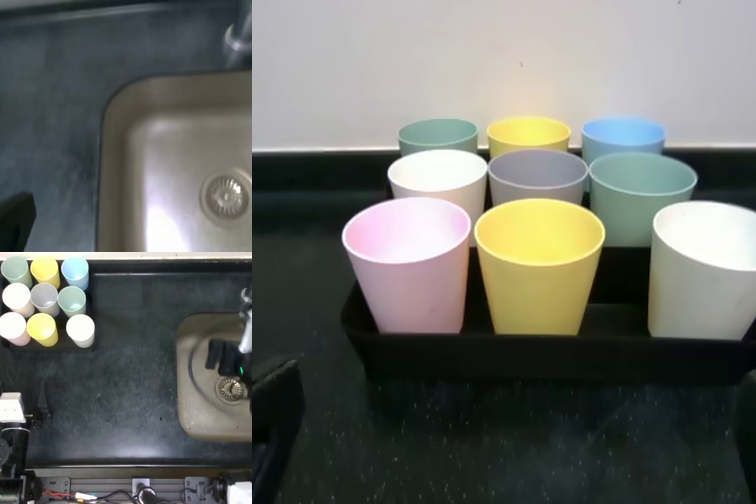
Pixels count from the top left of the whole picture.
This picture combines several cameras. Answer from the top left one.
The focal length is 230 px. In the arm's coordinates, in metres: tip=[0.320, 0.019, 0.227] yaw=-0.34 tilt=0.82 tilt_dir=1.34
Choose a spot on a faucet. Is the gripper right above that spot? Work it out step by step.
Faucet: pixel (246, 28)
Going straight down, the gripper lands at: (165, 206)
Gap right in the picture ~ 0.119 m
Gap up in the picture ~ 0.249 m
Picture right, in the arm's axes = (cos(yaw), sin(yaw)) = (cos(-0.34), sin(-0.34)) = (0.943, -0.333)
Picture up, in the arm's axes = (-sin(yaw), cos(yaw)) = (0.333, 0.943)
Move = gap right * picture right + gap up * picture up = 0.119 * (0.943, -0.333) + 0.249 * (0.333, 0.943) = (0.195, 0.195) m
Target = tip + move = (0.320, 0.019) + (0.195, 0.195) = (0.515, 0.214) m
Distance to move = sqrt(0.195**2 + 0.195**2) = 0.276 m
Lined up (within 0.02 m)? 0.276 >= 0.02, so no
